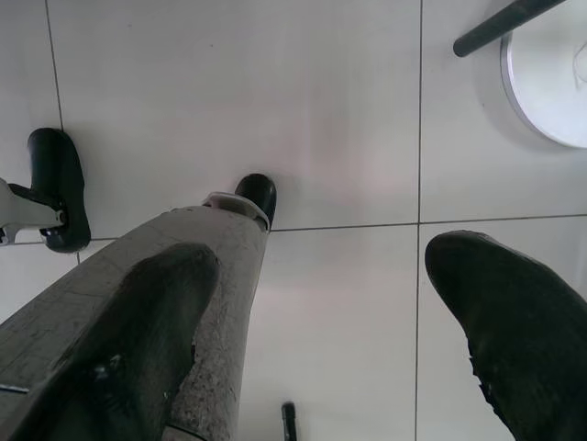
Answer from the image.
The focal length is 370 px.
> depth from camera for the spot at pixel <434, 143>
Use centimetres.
About 58.0 cm from the camera.
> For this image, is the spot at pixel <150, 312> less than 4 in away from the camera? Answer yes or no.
yes
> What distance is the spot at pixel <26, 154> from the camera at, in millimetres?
I'd say 581 mm.
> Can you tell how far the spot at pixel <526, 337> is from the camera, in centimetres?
The camera is 6.5 cm from the spot at pixel <526, 337>.
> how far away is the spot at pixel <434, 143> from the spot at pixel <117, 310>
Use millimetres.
About 587 mm, straight-line.
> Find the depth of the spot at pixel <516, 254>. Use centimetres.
Roughly 7.7 cm.
